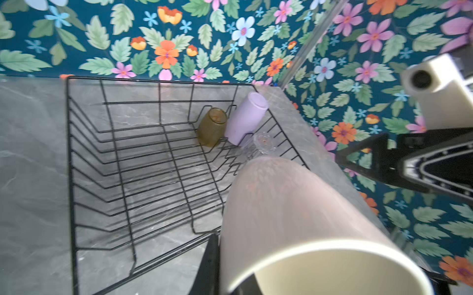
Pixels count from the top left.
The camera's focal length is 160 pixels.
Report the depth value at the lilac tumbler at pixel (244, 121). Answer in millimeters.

424 mm

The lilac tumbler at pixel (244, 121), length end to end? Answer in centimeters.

14.4 cm

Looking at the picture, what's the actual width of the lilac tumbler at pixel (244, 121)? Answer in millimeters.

70 mm

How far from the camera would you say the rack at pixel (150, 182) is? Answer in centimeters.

36.4 cm

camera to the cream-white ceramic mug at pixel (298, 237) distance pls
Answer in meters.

0.054 m

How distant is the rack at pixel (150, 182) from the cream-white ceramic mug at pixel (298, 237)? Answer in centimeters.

36.8 cm

